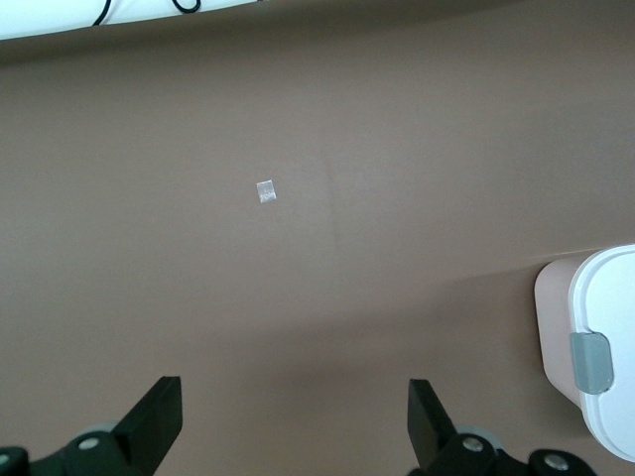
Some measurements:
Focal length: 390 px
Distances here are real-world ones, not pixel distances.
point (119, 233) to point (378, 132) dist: 41.3 cm
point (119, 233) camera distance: 57.2 cm
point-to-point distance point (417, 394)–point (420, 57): 54.4 cm
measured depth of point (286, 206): 56.6 cm
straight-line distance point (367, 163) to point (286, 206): 13.5 cm
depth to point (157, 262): 57.1 cm
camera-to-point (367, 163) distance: 56.2 cm
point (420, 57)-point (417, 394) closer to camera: point (417, 394)
